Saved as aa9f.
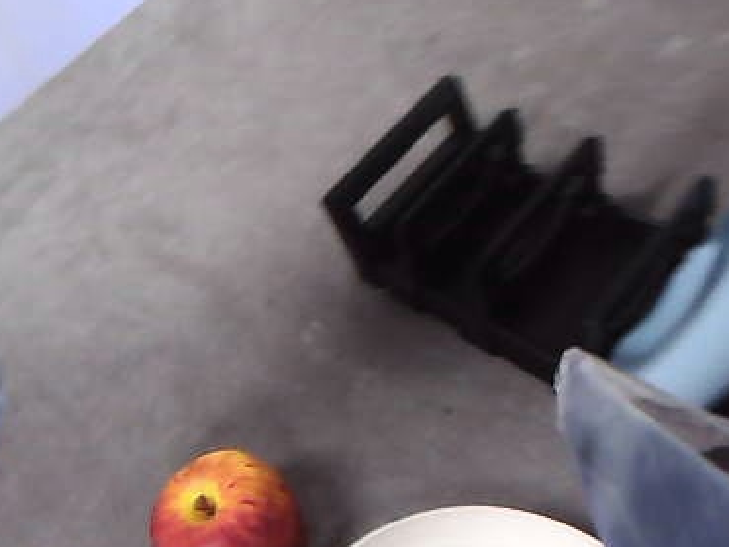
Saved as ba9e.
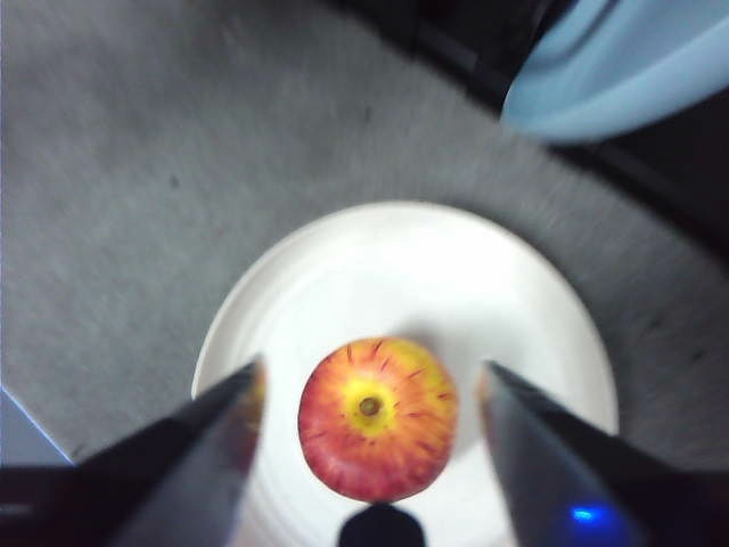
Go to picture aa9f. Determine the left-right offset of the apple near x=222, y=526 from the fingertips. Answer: 28 mm to the left
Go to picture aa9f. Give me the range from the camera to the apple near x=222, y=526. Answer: about 416 mm
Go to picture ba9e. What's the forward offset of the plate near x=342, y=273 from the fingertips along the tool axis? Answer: about 146 mm
